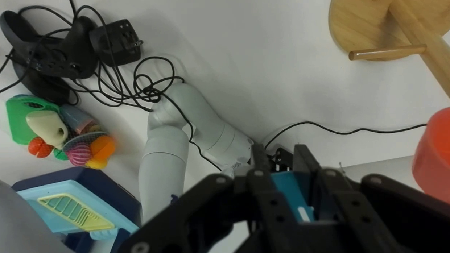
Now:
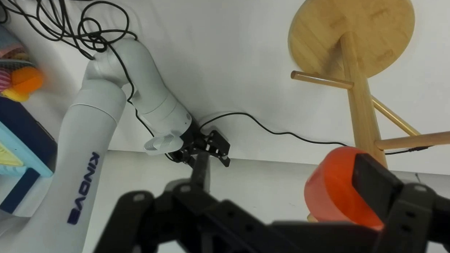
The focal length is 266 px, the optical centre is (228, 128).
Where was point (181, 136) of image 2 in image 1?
[248, 162]
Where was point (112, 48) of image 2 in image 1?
[165, 95]
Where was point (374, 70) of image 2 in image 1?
[442, 28]
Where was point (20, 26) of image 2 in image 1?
[88, 102]
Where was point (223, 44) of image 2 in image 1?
[264, 59]
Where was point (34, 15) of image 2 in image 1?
[97, 89]
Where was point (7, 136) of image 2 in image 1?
[97, 202]
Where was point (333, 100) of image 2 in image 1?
[401, 78]
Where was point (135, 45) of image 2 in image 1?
[184, 87]
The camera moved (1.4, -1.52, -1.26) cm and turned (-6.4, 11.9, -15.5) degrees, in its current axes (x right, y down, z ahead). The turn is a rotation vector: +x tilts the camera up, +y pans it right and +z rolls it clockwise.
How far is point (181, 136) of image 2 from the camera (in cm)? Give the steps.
Match in image 1: (248, 162)
Lens distortion: small
With the camera's turn undone = (248, 162) rotated by (6.4, -11.9, 15.5) degrees = (187, 129)
Disparity in y = 129 − 136 = -7 px, too small to triangulate
Depth by eye ≈ 54.6 cm
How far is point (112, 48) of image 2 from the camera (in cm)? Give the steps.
Match in image 1: (165, 95)
Lens distortion: small
With the camera's turn undone = (165, 95) rotated by (6.4, -11.9, 15.5) degrees = (118, 36)
Disparity in y = 36 − 48 = -12 px
Pixels from centre = 36 − 128 = -92 px
Depth = (focal length × move down − pixels from centre × move ahead) ÷ disparity = (266 × (-1.52) − (-92) × (-1.26)) ÷ (-12) = (-404.32 − 115.92) ÷ (-12) = -520.24 ÷ (-12) = 43.4 cm
